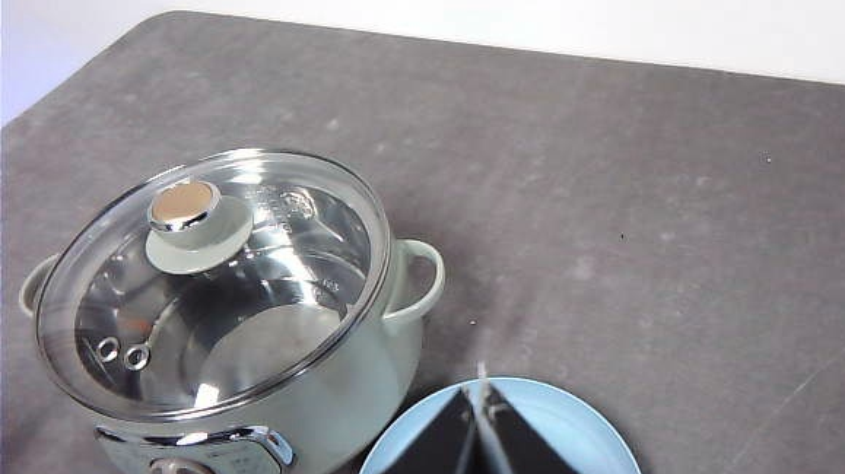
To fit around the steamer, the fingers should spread 22.8 centimetres.
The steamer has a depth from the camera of 40.2 centimetres.
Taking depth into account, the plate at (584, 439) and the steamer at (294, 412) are 20.7 centimetres apart.
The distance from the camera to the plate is 47.8 centimetres.
